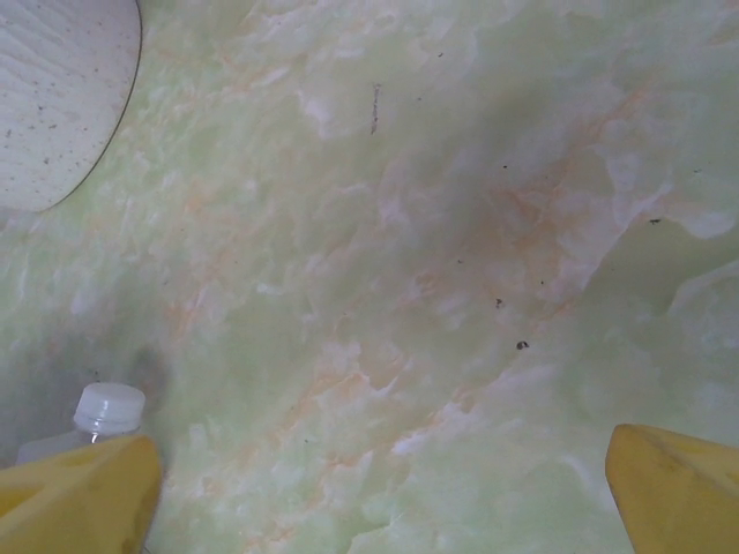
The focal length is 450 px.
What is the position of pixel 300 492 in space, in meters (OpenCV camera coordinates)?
(-0.032, 0.097, 0.202)

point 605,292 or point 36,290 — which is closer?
point 605,292

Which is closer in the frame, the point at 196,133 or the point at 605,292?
the point at 605,292

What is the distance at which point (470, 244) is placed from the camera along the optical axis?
0.184 metres

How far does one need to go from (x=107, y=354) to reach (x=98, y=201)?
123 mm

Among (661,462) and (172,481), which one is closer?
(661,462)

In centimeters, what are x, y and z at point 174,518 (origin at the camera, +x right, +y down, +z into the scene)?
(-10.5, 12.9, 23.7)

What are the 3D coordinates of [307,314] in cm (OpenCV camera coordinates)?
(-3.2, 1.8, 21.9)

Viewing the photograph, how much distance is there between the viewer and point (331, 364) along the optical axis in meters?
0.207

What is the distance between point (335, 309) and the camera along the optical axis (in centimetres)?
21.2

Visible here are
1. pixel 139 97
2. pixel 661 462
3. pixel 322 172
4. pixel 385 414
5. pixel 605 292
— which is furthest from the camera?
pixel 139 97

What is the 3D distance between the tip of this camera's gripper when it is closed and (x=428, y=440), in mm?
91

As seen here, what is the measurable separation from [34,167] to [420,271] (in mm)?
308

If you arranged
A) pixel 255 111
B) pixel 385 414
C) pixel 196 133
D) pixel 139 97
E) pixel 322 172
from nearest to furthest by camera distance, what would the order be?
pixel 385 414, pixel 322 172, pixel 255 111, pixel 196 133, pixel 139 97

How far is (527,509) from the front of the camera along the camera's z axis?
155 millimetres

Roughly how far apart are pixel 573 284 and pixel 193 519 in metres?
0.217

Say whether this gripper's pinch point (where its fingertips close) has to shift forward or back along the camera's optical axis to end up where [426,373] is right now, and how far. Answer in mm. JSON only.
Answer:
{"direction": "forward", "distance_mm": 90}

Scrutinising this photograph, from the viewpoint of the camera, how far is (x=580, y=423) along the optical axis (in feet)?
0.498

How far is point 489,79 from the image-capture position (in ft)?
0.639

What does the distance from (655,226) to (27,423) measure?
0.415m

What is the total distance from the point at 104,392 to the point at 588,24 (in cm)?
27.8

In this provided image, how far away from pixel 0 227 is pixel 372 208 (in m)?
0.409

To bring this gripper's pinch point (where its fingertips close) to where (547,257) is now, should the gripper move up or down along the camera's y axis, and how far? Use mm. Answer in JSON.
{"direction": "up", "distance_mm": 44}

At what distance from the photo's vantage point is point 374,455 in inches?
7.37

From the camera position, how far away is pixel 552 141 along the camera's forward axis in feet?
0.576

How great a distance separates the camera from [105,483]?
0.255 ft

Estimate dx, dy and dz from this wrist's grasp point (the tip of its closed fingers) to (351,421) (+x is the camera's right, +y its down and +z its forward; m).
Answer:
(-0.011, 0.026, 0.103)
